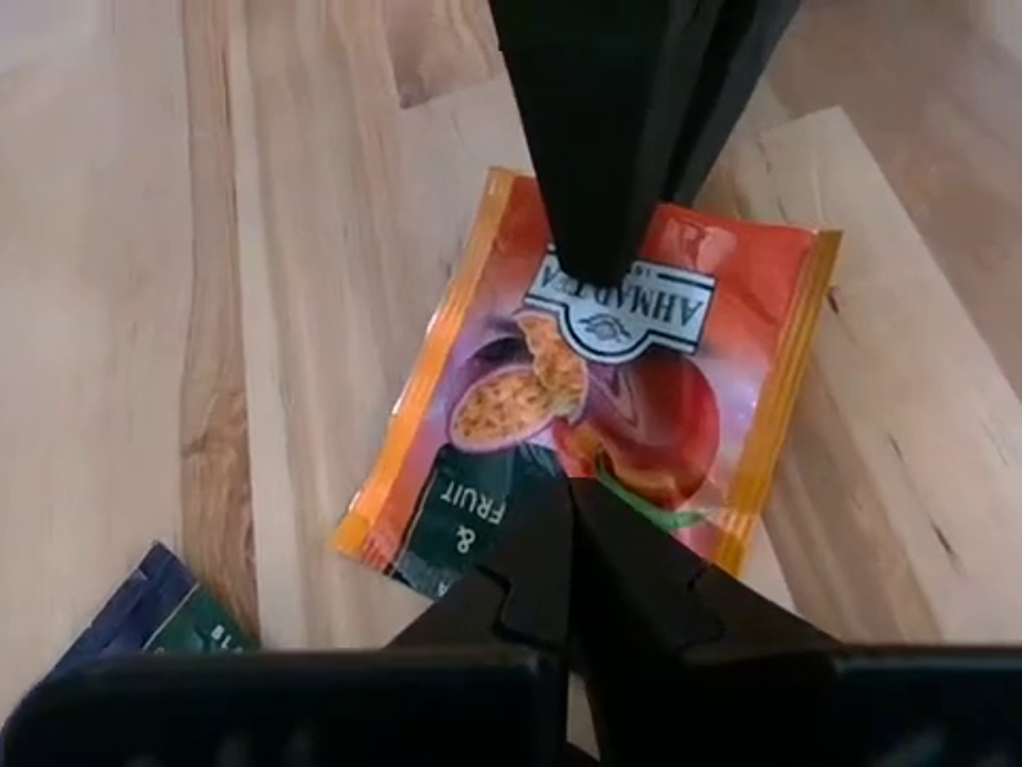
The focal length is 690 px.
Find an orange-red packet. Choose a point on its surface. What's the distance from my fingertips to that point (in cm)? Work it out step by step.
Where the fingertips would meet: at (578, 503), depth ≈ 10.9 cm
Orange-red packet: at (622, 384), depth ≈ 11.8 cm
Ahead = object depth - fingertip depth = 11.8 - 10.9 = 0.9 cm
Right of the fingertips ≈ 0.8 cm
Down from the fingertips ≈ -1.9 cm
Straight-line distance = √(ahead² + right² + down²) = √(0.9² + 0.8² + (-1.9)²) = 2.2 cm
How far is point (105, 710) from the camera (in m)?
0.034
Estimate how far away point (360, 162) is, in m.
0.162
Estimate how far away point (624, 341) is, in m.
0.121
